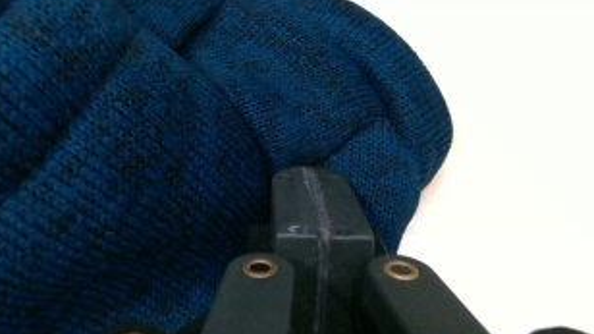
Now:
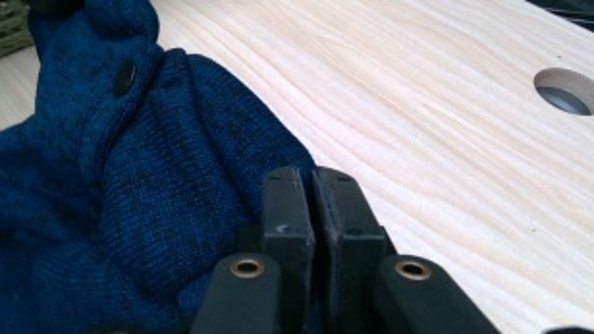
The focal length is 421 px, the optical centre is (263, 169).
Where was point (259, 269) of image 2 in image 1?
on the gripper
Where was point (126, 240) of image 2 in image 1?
moved
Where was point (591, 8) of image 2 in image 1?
out of view
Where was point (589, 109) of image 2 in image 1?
out of view
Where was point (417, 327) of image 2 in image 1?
on the gripper
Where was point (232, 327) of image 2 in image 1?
on the gripper
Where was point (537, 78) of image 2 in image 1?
out of view
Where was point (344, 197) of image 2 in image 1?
on the gripper
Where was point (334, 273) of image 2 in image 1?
on the gripper
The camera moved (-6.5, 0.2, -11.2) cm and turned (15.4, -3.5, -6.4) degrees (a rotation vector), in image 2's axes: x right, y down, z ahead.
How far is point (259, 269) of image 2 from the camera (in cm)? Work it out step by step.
Same point in image 1: it moves with the camera, so can't triangulate
Estimated depth ≈ 6.6 cm
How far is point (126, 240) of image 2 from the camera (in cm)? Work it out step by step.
Same point in image 1: it moved, so can't triangulate
Estimated depth ≈ 9.6 cm
